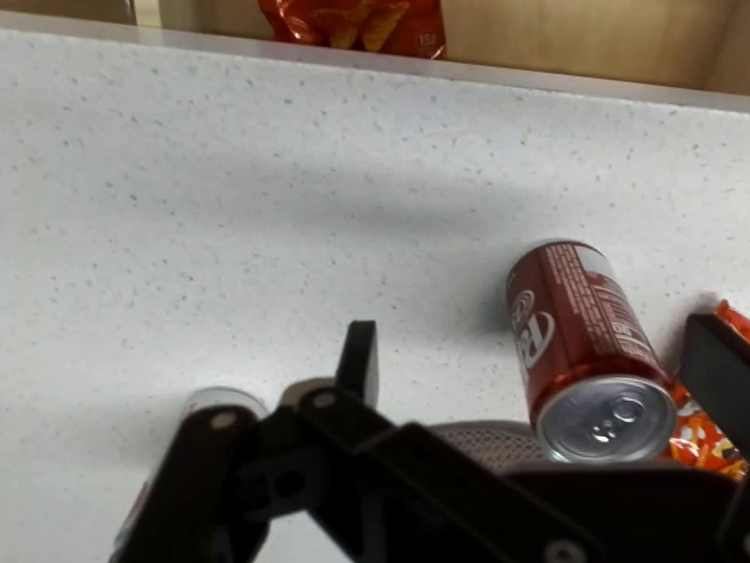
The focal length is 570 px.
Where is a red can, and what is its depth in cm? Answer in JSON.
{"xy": [596, 381], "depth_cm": 21.0}
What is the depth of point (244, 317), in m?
0.32
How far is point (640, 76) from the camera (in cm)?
39.9
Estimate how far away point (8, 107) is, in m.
0.26
